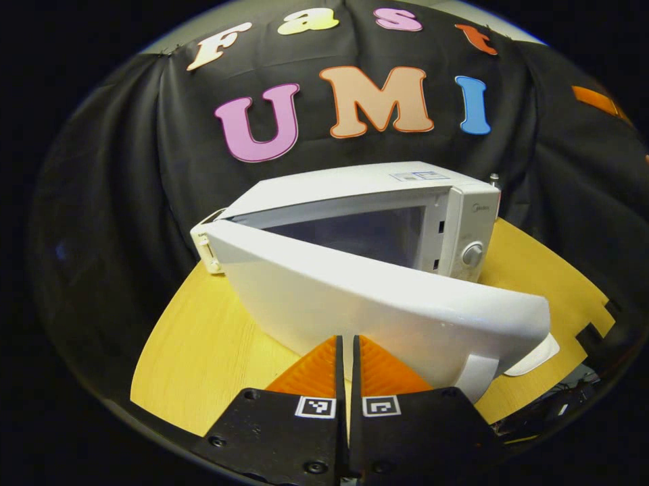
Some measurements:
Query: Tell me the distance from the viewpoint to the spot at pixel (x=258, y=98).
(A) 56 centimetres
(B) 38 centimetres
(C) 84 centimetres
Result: A
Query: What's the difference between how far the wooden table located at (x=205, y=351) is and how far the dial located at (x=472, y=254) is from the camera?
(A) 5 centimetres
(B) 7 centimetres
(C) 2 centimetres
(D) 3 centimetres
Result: B
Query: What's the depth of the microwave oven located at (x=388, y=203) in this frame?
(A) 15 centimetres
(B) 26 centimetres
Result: B
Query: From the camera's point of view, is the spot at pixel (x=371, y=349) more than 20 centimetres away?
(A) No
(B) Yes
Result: A
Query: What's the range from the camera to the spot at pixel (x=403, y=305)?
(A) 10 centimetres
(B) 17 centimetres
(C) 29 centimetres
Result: A
